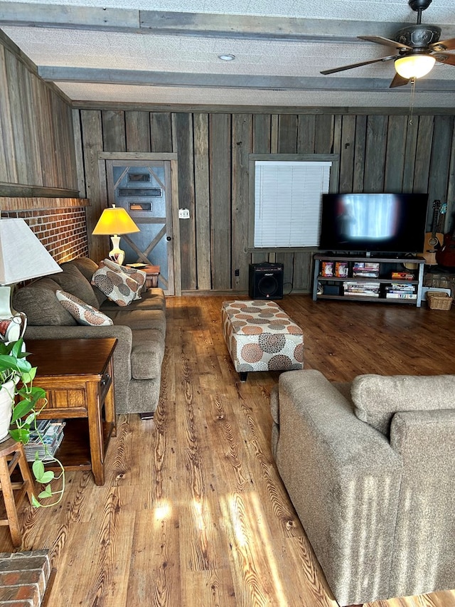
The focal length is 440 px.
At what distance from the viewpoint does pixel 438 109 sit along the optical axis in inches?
248

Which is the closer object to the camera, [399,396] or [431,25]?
[399,396]

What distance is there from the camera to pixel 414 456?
4.82ft

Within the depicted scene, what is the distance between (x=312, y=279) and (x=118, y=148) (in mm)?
3413

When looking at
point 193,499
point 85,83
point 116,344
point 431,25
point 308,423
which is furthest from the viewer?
point 85,83

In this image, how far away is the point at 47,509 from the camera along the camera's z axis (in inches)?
83.4

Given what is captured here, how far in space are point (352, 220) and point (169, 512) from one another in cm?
522

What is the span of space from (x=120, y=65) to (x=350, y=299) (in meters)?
4.18

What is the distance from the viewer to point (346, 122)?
6.42m

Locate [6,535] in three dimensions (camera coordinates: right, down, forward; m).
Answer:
(-0.97, 1.01, 1.93)

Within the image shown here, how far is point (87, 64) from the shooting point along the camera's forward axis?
425 cm

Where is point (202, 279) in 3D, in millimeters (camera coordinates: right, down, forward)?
(-380, -364, 6660)

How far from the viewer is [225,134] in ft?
20.5

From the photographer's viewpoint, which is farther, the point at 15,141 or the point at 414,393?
the point at 15,141

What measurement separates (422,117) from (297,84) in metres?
2.68

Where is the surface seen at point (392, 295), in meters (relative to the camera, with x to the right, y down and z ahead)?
(2.32, -0.11, 6.23)

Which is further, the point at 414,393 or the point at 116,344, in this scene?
the point at 116,344

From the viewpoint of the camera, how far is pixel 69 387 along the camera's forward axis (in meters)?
2.09

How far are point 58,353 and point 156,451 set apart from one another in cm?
82

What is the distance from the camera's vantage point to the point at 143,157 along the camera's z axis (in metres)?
6.15

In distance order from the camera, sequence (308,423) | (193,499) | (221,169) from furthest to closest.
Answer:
1. (221,169)
2. (193,499)
3. (308,423)

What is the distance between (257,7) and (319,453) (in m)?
2.99

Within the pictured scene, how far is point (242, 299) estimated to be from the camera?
654cm
